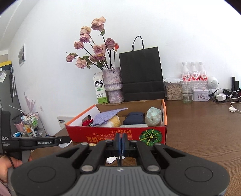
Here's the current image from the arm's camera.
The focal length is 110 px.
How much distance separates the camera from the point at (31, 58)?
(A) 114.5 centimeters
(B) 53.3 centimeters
(A) 114.5 centimeters
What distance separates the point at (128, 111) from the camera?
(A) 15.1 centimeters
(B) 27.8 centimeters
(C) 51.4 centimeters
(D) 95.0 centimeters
(C) 51.4 centimeters
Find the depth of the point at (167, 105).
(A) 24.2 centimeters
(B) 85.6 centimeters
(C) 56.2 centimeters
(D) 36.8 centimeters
(C) 56.2 centimeters
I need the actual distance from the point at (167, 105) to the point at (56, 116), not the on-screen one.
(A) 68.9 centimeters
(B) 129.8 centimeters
(B) 129.8 centimeters
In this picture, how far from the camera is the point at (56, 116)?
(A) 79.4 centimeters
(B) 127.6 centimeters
(B) 127.6 centimeters
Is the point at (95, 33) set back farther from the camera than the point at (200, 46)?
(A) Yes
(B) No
(A) Yes
